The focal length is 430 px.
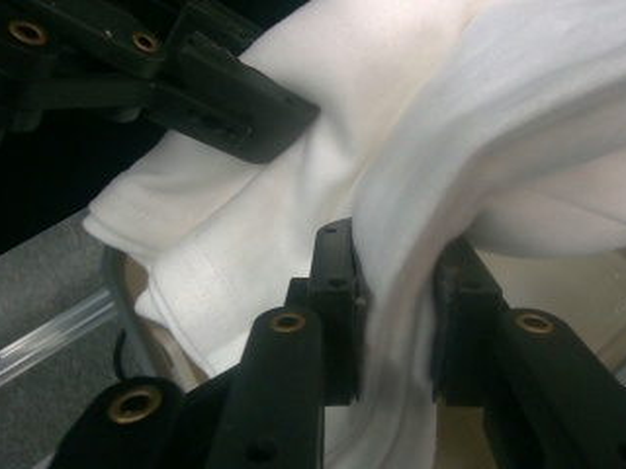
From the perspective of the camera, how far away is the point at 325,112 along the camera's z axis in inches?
3.82

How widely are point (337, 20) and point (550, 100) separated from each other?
0.050 metres

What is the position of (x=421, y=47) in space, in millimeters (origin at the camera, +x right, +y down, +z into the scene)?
(24, -41, 90)

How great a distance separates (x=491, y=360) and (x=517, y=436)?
1.6 cm

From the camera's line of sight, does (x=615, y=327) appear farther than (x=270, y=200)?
Yes

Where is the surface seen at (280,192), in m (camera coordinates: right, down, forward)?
(-0.007, -0.010, 0.103)

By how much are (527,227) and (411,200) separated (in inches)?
1.41

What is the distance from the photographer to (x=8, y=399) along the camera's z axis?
980mm

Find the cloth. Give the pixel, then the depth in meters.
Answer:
[554,108], 0.068 meters

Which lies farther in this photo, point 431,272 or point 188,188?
point 188,188

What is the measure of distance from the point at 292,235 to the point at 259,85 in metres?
0.039

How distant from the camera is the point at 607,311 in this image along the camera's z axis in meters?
0.214

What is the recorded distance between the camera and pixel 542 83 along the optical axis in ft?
0.231

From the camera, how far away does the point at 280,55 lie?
104 mm

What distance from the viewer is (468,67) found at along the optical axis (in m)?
0.082

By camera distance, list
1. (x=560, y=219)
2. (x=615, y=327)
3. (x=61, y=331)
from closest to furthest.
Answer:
(x=560, y=219), (x=615, y=327), (x=61, y=331)

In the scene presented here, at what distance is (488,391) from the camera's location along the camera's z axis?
0.072m

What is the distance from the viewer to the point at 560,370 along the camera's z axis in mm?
56
